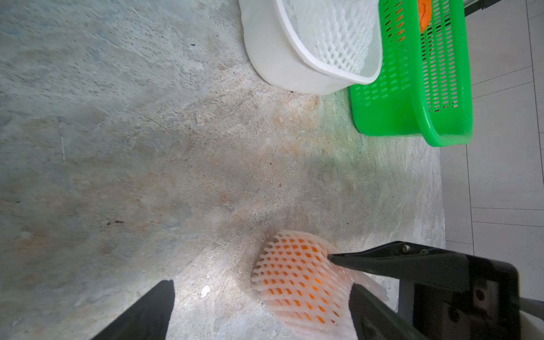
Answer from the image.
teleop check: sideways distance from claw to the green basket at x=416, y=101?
Right: 0.160m
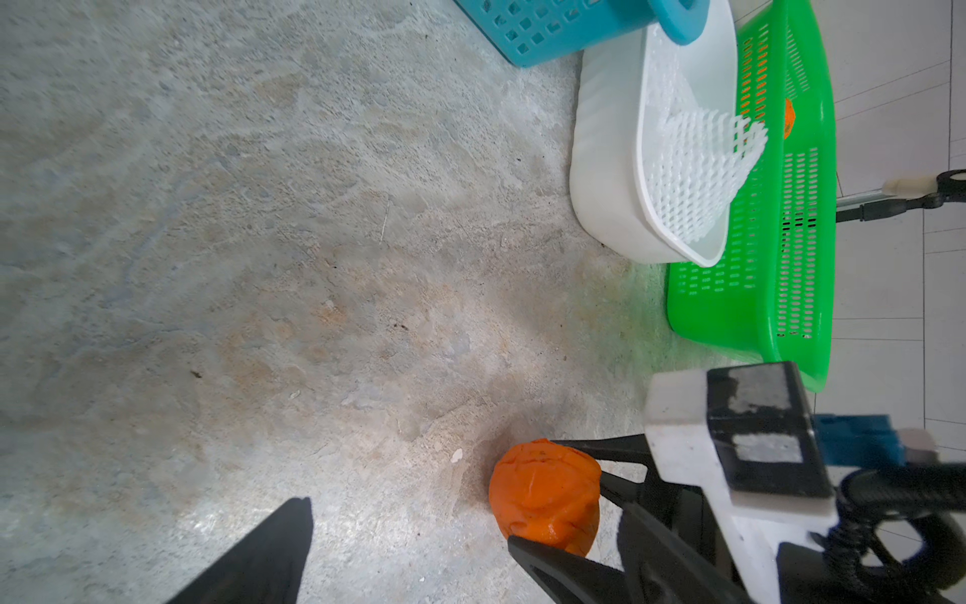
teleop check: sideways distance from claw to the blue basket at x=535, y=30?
Right: 0.039m
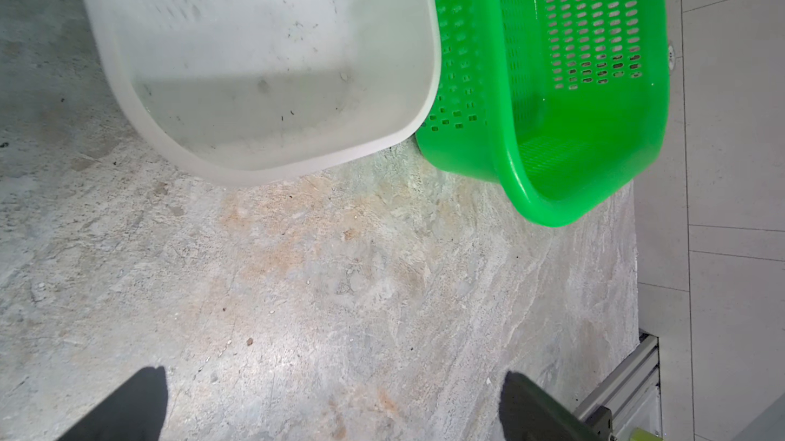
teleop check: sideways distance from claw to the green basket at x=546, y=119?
Right: 0.218m
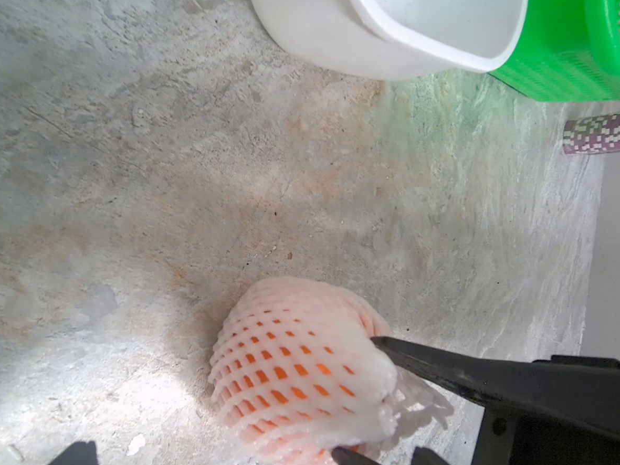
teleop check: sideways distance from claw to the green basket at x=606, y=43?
Right: 0.183m
